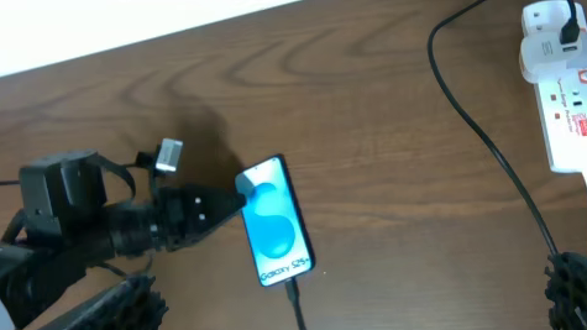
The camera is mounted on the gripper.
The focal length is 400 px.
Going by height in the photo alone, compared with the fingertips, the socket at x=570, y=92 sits higher.
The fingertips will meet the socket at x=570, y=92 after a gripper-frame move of 253 mm to the right, 52 mm down and 359 mm forward.
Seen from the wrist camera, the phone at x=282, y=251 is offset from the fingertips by 75 mm to the left.
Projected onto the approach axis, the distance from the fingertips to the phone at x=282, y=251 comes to 337 mm.
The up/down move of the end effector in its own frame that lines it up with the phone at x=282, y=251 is 255 mm down.
